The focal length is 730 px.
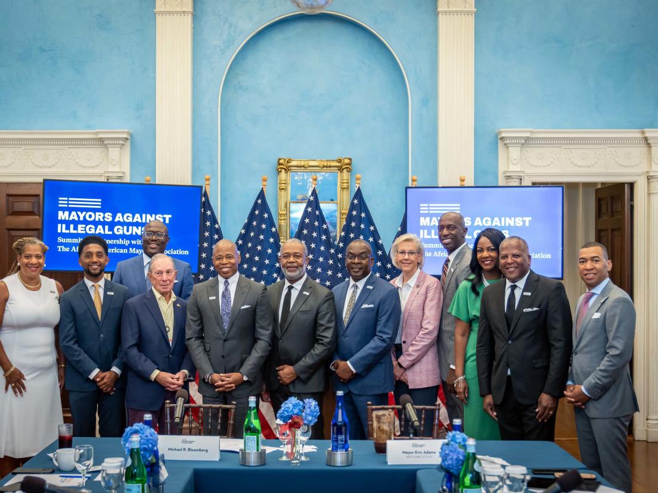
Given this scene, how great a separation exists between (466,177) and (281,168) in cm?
180

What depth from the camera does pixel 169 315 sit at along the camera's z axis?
4534mm

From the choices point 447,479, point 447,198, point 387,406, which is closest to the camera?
point 447,479

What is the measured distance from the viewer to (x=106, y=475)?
2.42 meters

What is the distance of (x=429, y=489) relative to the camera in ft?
8.90

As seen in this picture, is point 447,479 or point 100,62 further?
point 100,62

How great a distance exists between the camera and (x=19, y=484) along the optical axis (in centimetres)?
268

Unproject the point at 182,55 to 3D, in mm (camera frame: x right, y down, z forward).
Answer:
(-1426, -1854, 7049)

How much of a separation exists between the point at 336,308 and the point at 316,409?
156 centimetres

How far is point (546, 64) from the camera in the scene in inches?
284

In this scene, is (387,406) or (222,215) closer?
(387,406)

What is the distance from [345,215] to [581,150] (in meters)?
2.37

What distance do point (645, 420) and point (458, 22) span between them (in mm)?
4273

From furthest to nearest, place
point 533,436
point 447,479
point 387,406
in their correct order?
point 533,436 > point 387,406 > point 447,479

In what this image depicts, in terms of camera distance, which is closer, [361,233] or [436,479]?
[436,479]

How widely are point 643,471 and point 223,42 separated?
17.8 ft

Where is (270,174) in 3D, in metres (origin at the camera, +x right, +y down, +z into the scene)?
(-0.58, -0.72, 7.25)

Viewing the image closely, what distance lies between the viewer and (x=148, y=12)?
7.10 m

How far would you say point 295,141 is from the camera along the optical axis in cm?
726

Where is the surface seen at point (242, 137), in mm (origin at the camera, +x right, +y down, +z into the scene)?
(-860, -1092, 7261)

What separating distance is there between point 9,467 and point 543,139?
5399 mm

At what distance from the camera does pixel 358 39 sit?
7.32 metres

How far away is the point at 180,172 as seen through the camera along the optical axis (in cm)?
700
